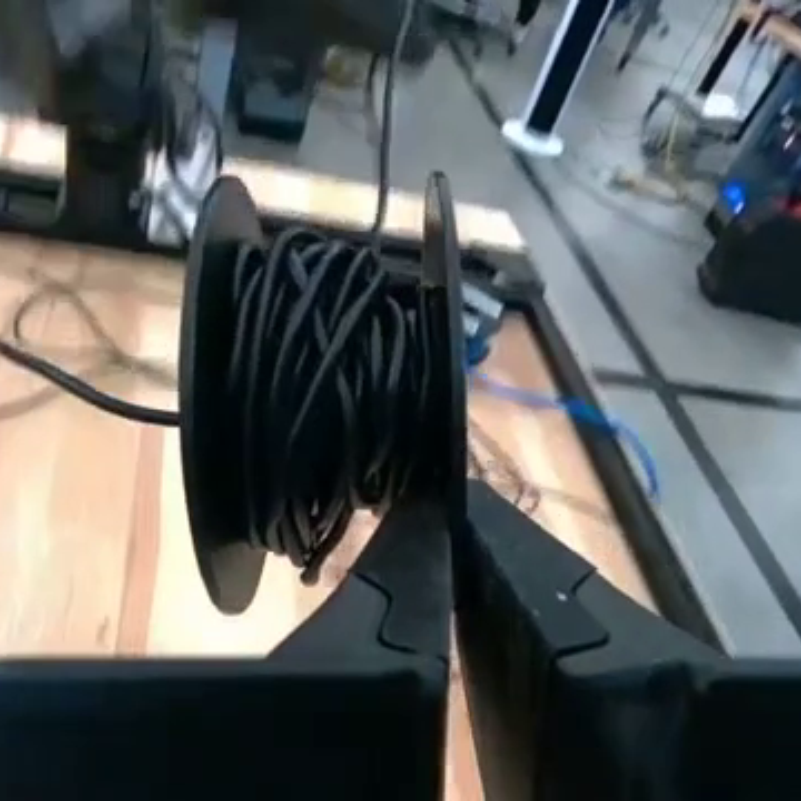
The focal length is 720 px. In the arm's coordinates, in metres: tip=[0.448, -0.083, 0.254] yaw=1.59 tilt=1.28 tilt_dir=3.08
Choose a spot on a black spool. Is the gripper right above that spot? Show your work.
Black spool: at (230, 555)
Going straight down, the gripper lands at: (447, 515)
Gap right in the image ≈ -0.031 m
Gap up in the image ≈ 0.000 m
Image right, in the arm's axes = (cos(yaw), sin(yaw)) = (cos(1.59), sin(1.59)) = (-0.019, 1.000)
Image up, in the arm's axes = (-sin(yaw), cos(yaw)) = (-1.000, -0.019)
Move = gap right · image right + gap up · image up = -0.031 · (-0.019, 1.000) + 0.000 · (-1.000, -0.019) = (0.001, -0.031) m
Target = tip + move = (0.448, -0.083) + (0.001, -0.031) = (0.449, -0.114) m
Distance to move = √(0.001² + (-0.031)²) = 0.031 m
Lined up (within 0.02 m)? 0.031 ≥ 0.02, so no
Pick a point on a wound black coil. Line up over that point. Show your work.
Wound black coil: at (323, 345)
Going straight down, the gripper lands at: (447, 515)
Gap right in the image ≈ -0.024 m
Gap up in the image ≈ 0.015 m
Image right, in the arm's axes = (cos(yaw), sin(yaw)) = (cos(1.59), sin(1.59)) = (-0.019, 1.000)
Image up, in the arm's axes = (-sin(yaw), cos(yaw)) = (-1.000, -0.019)
Move = gap right · image right + gap up · image up = -0.024 · (-0.019, 1.000) + 0.015 · (-1.000, -0.019) = (-0.015, -0.024) m
Target = tip + move = (0.448, -0.083) + (-0.015, -0.024) = (0.433, -0.107) m
Distance to move = √((-0.015)² + (-0.024)²) = 0.028 m
Lined up before the move (within 0.02 m)? 0.028 ≥ 0.02, so no
